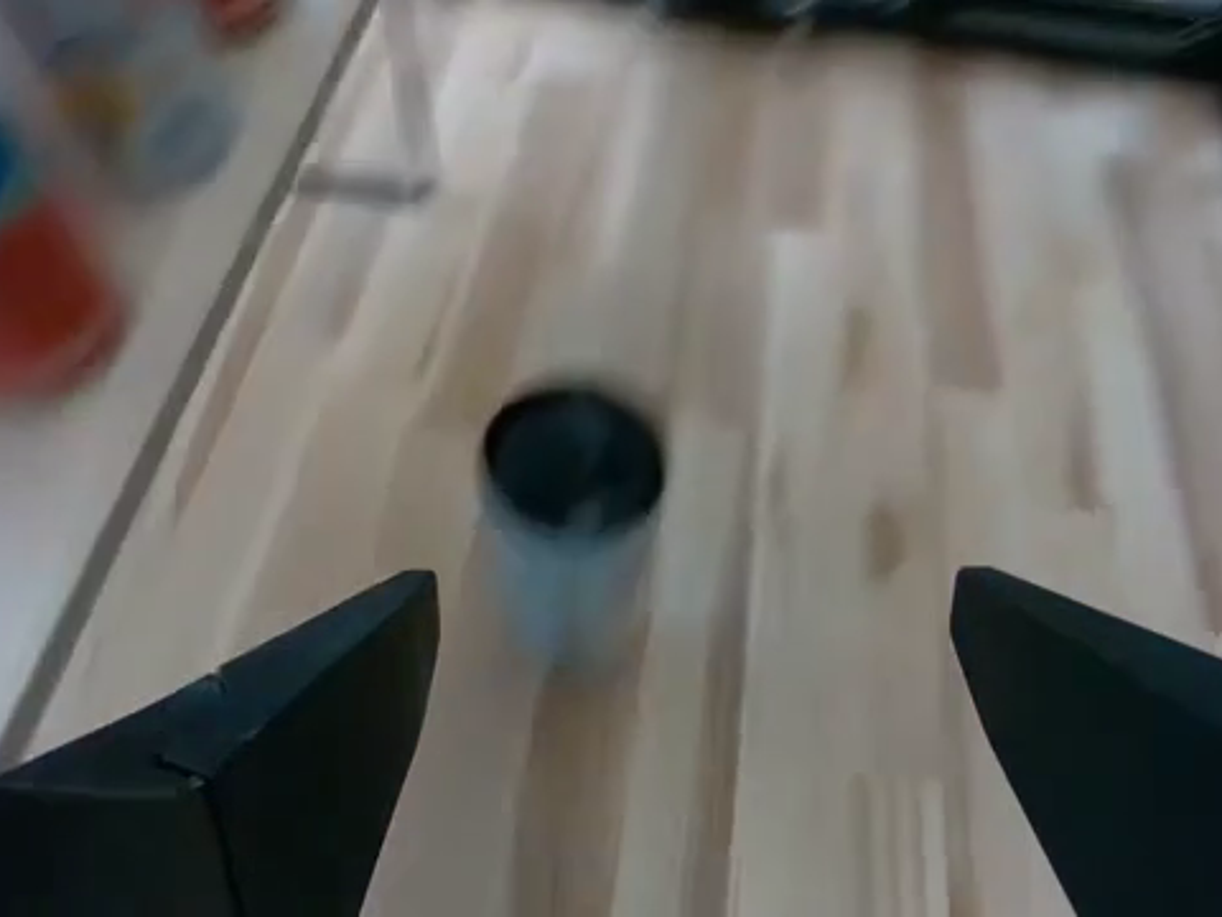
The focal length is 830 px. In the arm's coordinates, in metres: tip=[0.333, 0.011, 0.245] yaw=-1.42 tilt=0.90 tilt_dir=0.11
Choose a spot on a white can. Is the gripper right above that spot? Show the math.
White can: pixel (568, 444)
Spot straight below the gripper: (624, 853)
Offset right in the image ≈ -0.024 m
Offset up in the image ≈ 0.092 m
Image right, in the arm's axes = (cos(yaw), sin(yaw)) = (cos(-1.42), sin(-1.42)) = (0.150, -0.989)
Image up, in the arm's axes = (-sin(yaw), cos(yaw)) = (0.989, 0.150)
Move = offset right × image right + offset up × image up = -0.024 × (0.150, -0.989) + 0.092 × (0.989, 0.150) = (0.087, 0.038) m
New position = tip + move = (0.333, 0.011) + (0.087, 0.038) = (0.420, 0.049) m
Distance to move = √(0.087² + 0.038²) = 0.095 m
Lined up (within 0.02 m)? 0.095 ≥ 0.02, so no
